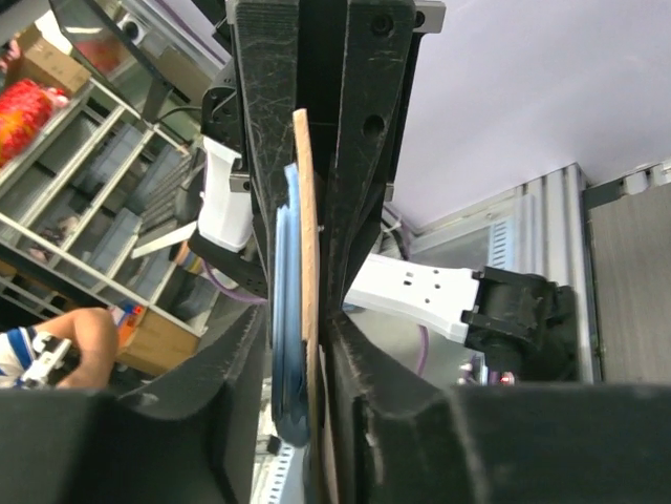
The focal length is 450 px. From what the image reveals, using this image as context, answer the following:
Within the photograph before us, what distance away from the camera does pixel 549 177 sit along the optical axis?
2.273ft

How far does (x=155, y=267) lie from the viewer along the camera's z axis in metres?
3.688

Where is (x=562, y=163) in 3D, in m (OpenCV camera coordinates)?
(0.327, -0.128, 0.681)

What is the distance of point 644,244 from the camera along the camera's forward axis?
528mm

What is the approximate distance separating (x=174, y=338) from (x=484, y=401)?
3744 millimetres

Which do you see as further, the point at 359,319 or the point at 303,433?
the point at 359,319

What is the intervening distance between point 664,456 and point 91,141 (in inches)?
166.53

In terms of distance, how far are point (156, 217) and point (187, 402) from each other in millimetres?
815

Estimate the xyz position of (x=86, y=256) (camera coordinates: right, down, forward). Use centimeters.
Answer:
(-193.1, 3.6, 336.6)

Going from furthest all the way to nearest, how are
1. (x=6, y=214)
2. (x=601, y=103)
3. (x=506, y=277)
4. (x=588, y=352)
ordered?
(x=6, y=214) > (x=601, y=103) > (x=588, y=352) > (x=506, y=277)

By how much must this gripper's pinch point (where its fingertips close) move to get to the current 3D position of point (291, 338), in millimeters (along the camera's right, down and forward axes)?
(3, 2, -33)

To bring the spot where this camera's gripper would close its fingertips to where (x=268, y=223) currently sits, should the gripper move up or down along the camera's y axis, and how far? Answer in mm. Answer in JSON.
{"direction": "up", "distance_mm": 30}

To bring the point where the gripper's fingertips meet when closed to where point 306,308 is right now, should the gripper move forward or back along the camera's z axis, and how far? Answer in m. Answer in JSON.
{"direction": "back", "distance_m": 0.036}

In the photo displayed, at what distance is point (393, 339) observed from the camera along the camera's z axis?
28.88 inches

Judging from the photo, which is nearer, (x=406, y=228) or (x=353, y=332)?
(x=353, y=332)

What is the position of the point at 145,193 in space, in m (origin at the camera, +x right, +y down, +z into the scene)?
(-1.682, -0.514, 3.889)

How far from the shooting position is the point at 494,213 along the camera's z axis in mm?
734

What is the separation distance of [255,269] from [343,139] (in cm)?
34.6

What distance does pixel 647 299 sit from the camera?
1.602ft

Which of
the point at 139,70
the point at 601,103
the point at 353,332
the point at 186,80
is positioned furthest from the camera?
the point at 186,80

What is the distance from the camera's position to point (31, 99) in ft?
10.680

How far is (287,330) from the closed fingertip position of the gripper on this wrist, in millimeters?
32

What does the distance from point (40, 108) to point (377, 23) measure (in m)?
4.003

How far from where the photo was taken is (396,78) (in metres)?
0.155

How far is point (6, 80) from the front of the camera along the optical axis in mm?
3407

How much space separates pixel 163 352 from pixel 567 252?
3.328m

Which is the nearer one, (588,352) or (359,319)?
(588,352)
